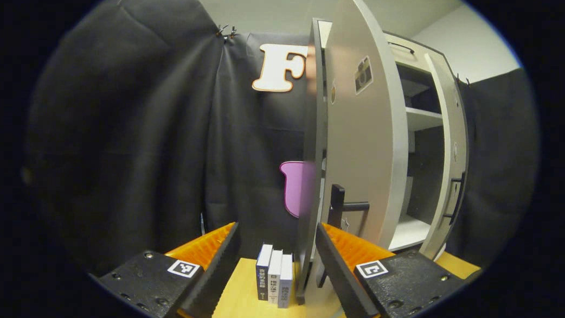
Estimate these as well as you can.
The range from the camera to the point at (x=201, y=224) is 24.7 inches.
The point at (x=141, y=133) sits 13.6 inches from the camera.
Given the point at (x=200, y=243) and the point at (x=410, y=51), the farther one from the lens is the point at (x=410, y=51).
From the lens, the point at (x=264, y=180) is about 27.1 inches away.
